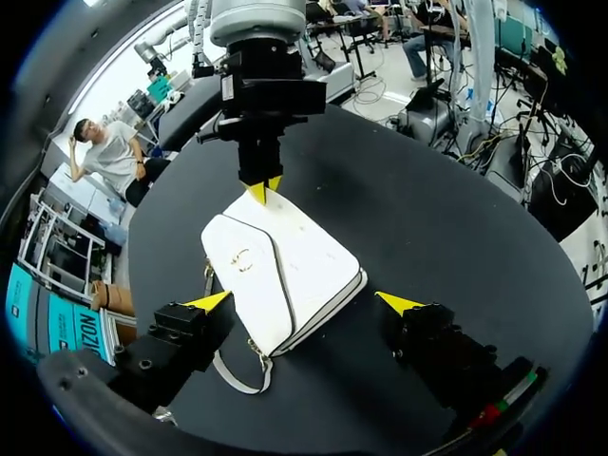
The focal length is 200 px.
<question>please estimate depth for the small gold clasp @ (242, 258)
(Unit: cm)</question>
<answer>That's 22.0 cm.</answer>
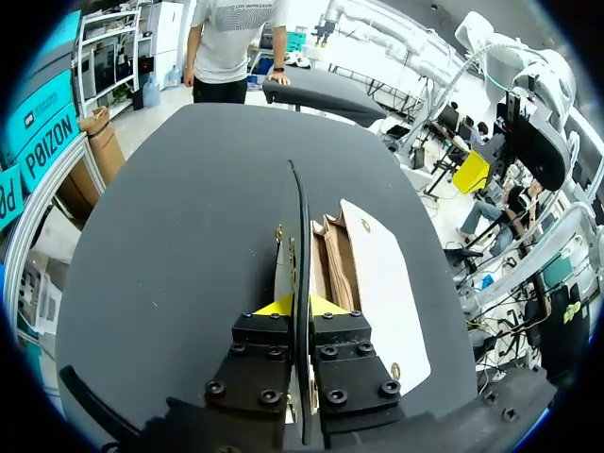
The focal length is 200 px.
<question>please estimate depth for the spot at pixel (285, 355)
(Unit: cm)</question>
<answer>That's 6.8 cm.</answer>
